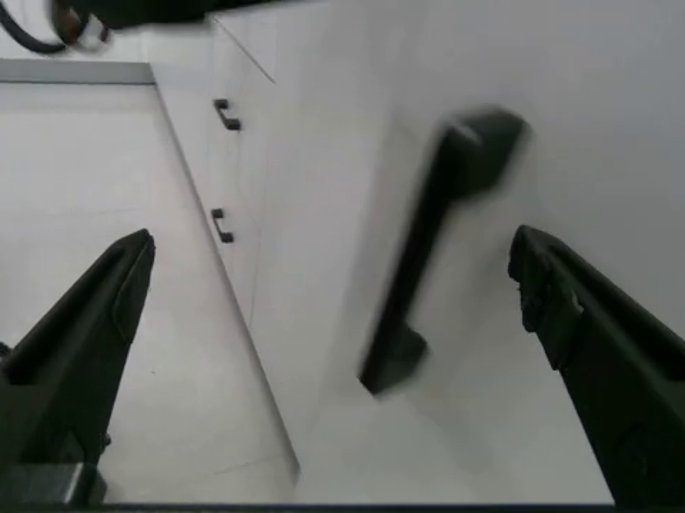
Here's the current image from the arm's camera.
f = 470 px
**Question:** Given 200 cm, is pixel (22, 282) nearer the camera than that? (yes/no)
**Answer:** Yes

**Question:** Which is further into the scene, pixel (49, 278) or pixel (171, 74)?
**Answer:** Pixel (171, 74).

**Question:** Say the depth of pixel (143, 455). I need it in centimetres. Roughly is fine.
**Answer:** Depth: 71 cm.

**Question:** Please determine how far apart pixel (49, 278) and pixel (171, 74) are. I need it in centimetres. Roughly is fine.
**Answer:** Looks like 68 cm.

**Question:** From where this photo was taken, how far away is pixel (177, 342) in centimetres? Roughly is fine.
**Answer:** Depth: 88 cm.

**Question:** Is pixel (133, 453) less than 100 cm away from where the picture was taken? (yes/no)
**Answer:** Yes

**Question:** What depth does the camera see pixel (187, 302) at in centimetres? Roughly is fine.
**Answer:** Estimated at 96 cm.

